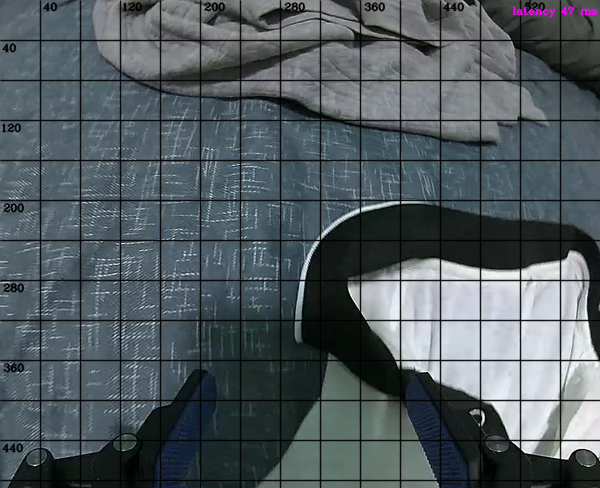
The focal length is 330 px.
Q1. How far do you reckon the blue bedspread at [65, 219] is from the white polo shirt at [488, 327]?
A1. 9.2 inches

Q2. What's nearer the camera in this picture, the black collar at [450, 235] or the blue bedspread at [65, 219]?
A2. the blue bedspread

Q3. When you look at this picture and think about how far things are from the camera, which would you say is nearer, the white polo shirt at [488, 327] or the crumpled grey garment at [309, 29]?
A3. the white polo shirt

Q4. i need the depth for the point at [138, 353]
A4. 4.9 inches

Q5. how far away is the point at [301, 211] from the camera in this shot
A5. 7.0 inches

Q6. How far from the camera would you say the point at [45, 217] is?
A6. 5.4 inches

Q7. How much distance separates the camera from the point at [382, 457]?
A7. 4.6 inches

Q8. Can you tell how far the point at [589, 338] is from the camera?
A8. 7.2 inches

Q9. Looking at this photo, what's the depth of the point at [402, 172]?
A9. 8.4 inches

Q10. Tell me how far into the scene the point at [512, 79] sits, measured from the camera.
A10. 13.5 inches

